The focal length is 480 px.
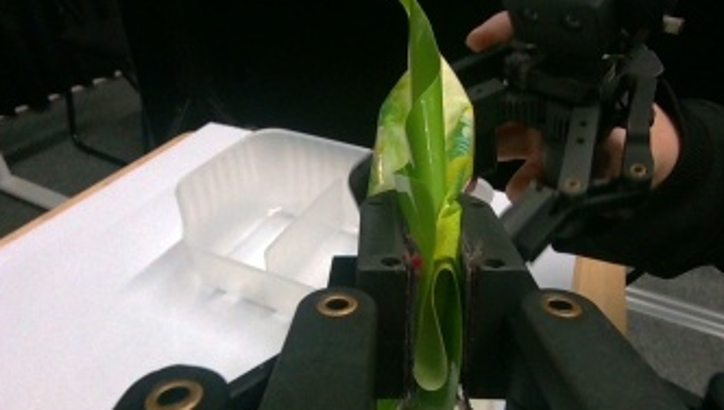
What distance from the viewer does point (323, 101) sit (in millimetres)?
1235

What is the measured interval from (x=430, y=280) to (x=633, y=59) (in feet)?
0.574

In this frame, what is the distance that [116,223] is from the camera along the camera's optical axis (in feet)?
1.581

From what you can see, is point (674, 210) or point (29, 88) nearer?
point (674, 210)

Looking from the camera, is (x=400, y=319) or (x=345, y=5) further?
(x=345, y=5)

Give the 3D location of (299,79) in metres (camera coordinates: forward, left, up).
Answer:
(1.241, 0.160, 0.324)

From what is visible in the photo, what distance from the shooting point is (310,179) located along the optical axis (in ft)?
1.532

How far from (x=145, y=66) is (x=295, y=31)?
1.847 feet

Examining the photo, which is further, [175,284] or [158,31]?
[158,31]

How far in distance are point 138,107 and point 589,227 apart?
2294 millimetres

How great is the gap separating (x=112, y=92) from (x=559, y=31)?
8.205 ft

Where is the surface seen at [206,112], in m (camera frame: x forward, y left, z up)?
(1.440, 0.467, 0.277)

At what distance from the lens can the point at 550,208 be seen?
0.548 ft

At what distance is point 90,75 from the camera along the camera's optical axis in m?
2.304

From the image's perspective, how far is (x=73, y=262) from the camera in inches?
17.07

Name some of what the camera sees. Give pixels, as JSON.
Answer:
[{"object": "clear plastic tray", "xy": [264, 216]}]

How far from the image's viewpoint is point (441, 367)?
0.082 meters

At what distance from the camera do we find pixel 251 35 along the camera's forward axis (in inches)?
49.13
